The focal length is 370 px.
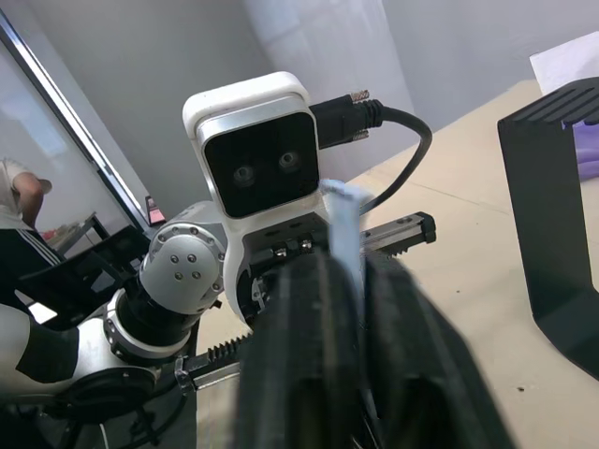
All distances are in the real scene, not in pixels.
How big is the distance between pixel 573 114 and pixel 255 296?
6.64 inches

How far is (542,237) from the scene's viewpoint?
0.748 ft

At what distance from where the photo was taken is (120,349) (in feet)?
0.87

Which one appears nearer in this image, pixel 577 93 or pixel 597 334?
pixel 577 93

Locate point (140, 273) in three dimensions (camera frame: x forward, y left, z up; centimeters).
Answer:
(24.8, 10.8, -3.6)

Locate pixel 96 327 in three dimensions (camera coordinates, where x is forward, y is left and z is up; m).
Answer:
(0.277, 0.155, -0.082)

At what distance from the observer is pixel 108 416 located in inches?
11.36

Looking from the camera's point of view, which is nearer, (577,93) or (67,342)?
(577,93)

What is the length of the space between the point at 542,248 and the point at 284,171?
188 mm

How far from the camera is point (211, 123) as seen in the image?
127 millimetres

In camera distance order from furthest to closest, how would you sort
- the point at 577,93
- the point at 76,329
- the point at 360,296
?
the point at 76,329 → the point at 577,93 → the point at 360,296

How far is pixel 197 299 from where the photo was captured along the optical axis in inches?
9.68

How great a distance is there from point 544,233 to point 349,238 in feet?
0.68

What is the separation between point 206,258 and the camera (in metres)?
0.23

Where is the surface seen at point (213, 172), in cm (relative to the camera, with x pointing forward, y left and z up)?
(13.3, 3.1, 1.8)

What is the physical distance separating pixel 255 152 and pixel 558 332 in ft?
0.82

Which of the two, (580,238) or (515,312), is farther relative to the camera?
(515,312)

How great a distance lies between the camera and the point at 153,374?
0.929ft

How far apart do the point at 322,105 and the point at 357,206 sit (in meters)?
0.09

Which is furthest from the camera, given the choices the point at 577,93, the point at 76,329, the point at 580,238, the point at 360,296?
the point at 76,329

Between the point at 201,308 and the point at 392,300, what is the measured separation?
8.36 inches

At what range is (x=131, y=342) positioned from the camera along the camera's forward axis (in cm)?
25.9

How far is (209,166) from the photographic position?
0.13 metres
